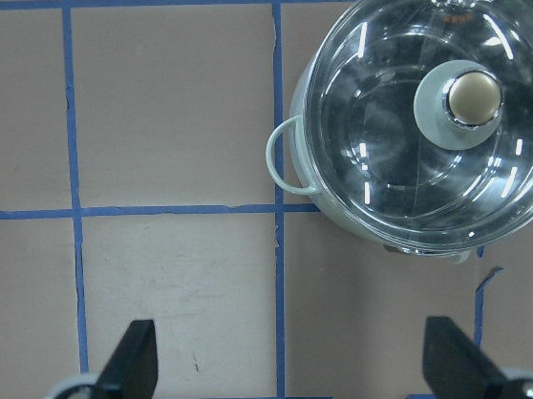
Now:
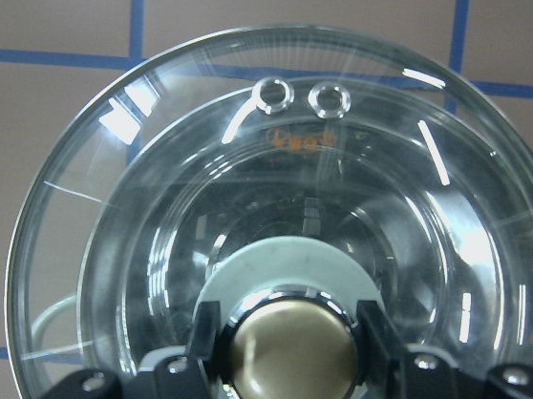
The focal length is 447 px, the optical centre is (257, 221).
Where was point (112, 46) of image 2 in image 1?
out of view
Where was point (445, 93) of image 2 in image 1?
out of view
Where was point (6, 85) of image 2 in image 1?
[203, 25]
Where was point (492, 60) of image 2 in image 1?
out of view
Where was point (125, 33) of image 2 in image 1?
out of view
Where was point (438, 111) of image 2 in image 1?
out of view
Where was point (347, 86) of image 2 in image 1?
out of view
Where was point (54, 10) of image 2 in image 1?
out of view
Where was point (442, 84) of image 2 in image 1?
out of view
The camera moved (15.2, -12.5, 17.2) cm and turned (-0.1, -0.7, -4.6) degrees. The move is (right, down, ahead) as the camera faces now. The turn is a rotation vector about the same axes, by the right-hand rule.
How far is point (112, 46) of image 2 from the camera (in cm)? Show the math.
Same point in image 1: out of view, so can't triangulate
Depth ≈ 33.1 cm
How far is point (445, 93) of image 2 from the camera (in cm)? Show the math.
Same point in image 1: out of view, so can't triangulate
Depth ≈ 18.6 cm
